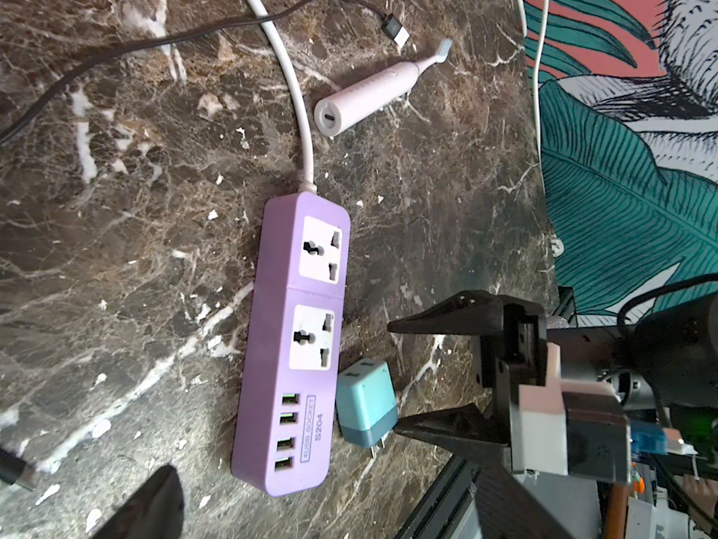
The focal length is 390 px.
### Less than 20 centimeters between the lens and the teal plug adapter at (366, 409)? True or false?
false

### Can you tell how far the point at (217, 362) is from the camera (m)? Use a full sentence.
The depth of the point at (217, 362) is 0.215 meters.

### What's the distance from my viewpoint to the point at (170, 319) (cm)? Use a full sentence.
The camera sees the point at (170, 319) at a depth of 19.6 centimeters.

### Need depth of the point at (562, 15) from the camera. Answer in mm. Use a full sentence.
From the lens, the point at (562, 15) is about 686 millimeters away.

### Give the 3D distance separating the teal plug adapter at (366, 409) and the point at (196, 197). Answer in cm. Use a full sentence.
Measured point to point, the teal plug adapter at (366, 409) and the point at (196, 197) are 16.4 centimeters apart.

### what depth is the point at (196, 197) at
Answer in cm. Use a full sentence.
Looking through the camera, the point at (196, 197) is about 20.9 centimeters away.

